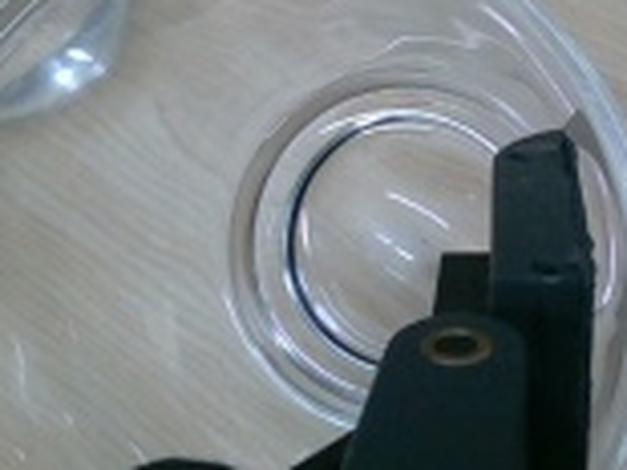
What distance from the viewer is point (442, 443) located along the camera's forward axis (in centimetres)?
6.3

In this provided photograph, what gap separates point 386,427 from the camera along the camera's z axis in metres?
0.065

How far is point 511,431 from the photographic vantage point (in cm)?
6.3

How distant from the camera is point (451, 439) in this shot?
0.063 meters

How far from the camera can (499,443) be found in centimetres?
6.2
